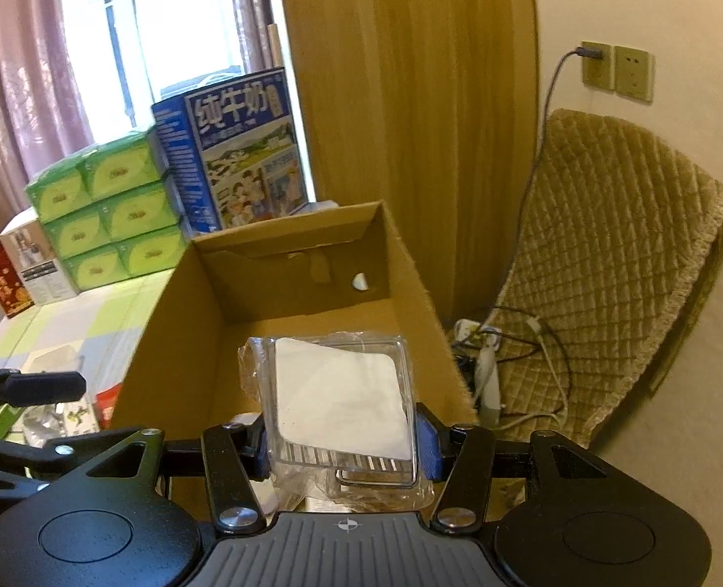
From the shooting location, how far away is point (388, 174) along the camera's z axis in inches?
28.15

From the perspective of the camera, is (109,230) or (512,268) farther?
(512,268)

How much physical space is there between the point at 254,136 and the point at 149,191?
0.190 meters

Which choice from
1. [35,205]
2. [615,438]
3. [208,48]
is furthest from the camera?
[208,48]

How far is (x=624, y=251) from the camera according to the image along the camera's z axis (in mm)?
472

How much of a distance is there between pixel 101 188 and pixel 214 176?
0.633 feet

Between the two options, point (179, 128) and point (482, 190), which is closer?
point (179, 128)

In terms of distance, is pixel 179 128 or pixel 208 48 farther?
pixel 208 48

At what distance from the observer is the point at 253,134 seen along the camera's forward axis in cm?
54.6

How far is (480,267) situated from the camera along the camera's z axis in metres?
0.905

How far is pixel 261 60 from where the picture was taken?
3.766 ft

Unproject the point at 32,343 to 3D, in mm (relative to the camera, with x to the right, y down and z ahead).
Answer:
(-588, 76, 468)

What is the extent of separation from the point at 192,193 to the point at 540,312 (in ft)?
2.258

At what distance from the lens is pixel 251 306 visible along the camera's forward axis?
1.411ft

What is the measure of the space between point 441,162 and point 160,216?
0.539 m

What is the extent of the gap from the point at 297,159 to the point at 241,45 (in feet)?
2.916

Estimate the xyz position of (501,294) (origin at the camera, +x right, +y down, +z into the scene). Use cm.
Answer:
(32.0, -0.1, 81.4)

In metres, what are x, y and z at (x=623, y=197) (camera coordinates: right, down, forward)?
(0.403, -0.155, 0.458)

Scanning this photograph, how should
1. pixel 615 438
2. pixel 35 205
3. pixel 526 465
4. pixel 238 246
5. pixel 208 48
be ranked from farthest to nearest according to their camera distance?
pixel 208 48, pixel 615 438, pixel 35 205, pixel 238 246, pixel 526 465

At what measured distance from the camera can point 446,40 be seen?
571 mm

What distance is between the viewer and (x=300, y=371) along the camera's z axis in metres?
0.128

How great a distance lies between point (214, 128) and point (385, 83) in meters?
0.318

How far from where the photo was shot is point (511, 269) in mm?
778
